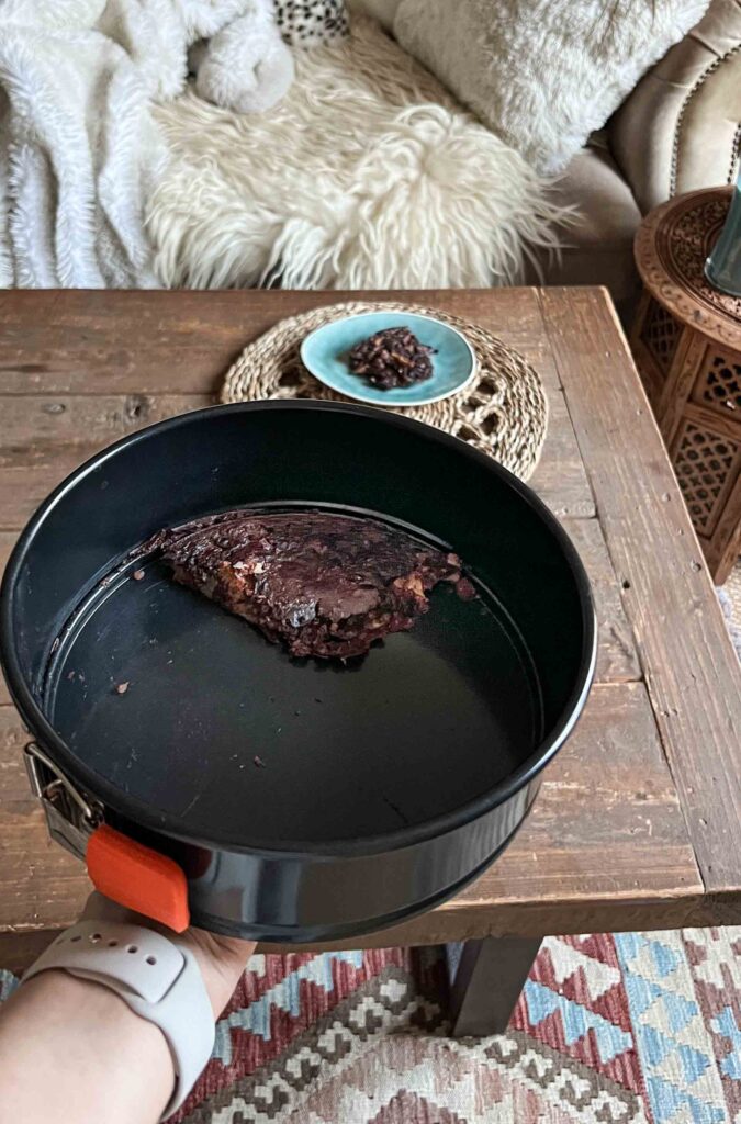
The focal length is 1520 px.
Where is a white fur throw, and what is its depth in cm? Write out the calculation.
Pixel: (344, 182)
Edges: (158, 186), (543, 186)
Apparent size = 543 - 158 = 385 px
Real size ≈ 54.9 cm
Depth = focal length * real size / apparent size = 1520 * 54.9 / 385 = 216.7 cm
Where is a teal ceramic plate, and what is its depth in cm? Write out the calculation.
Pixel: (365, 326)
Edges: (302, 353), (474, 364)
Apparent size = sqrt((474 - 302)^2 + (364 - 353)^2) = 172 px
Real size ≈ 19.2 cm
Depth = focal length * real size / apparent size = 1520 * 19.2 / 172 = 169.7 cm
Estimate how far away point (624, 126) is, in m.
2.314
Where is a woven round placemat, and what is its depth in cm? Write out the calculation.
Pixel: (464, 414)
Edges: (244, 348), (546, 414)
Apparent size = sqrt((546 - 244)^2 + (414 - 348)^2) = 309 px
Real size ≈ 33.7 cm
Depth = focal length * real size / apparent size = 1520 * 33.7 / 309 = 165.8 cm
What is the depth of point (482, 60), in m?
2.283
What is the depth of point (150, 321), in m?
1.755
